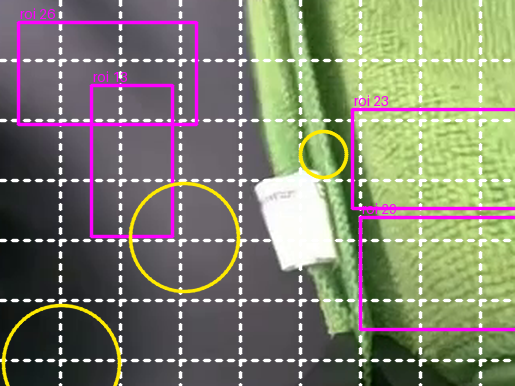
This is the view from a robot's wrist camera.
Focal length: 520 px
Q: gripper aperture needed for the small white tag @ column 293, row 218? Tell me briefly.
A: The small white tag @ column 293, row 218: about 14 mm.
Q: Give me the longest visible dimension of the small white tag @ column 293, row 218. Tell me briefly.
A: Estimated 21 mm.
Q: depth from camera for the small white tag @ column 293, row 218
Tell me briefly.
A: Looks like 115 mm.
